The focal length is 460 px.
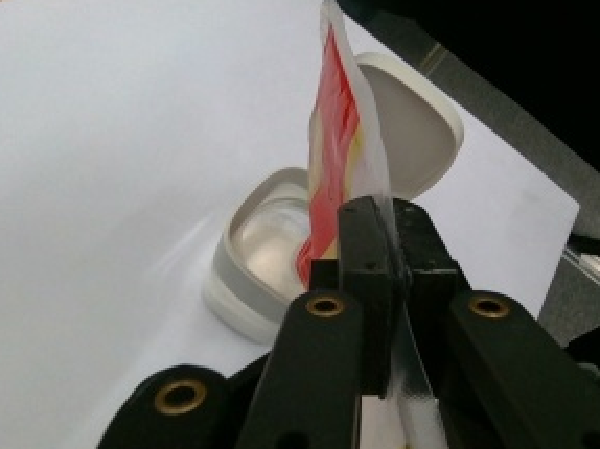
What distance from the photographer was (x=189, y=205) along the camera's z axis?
34.0 centimetres

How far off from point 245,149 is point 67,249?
0.148 m

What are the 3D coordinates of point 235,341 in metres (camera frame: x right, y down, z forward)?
(-0.043, 0.079, 0.310)

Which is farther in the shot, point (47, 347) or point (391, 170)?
point (47, 347)

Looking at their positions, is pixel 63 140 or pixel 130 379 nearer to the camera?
pixel 130 379

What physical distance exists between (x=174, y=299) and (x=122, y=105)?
158mm

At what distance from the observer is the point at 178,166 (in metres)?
0.350

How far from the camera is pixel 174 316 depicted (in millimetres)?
306

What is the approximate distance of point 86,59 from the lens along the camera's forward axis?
14.35 inches

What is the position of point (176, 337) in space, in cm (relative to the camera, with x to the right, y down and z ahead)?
(-8.0, 7.4, 30.1)

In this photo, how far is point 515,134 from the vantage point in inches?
54.77

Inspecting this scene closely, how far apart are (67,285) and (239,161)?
0.150 m

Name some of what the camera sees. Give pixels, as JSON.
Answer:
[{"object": "red packet", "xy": [335, 136]}]

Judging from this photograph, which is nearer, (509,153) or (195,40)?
(195,40)

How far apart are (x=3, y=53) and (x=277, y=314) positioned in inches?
11.34

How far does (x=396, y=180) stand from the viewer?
248 millimetres

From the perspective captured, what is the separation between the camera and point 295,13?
0.448 meters

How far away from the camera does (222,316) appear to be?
0.996 ft
